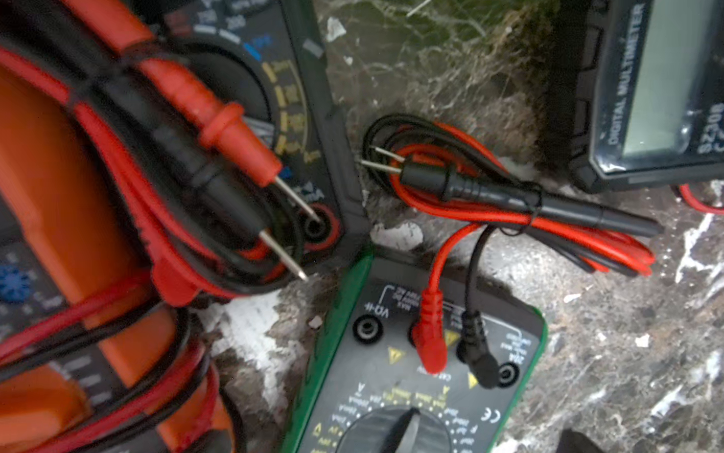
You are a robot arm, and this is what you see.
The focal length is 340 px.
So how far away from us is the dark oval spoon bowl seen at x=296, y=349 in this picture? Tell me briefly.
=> I can't find the dark oval spoon bowl in this picture.
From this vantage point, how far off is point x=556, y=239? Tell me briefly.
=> Approximately 4.4 inches.
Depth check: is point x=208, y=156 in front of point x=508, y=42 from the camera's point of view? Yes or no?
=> yes
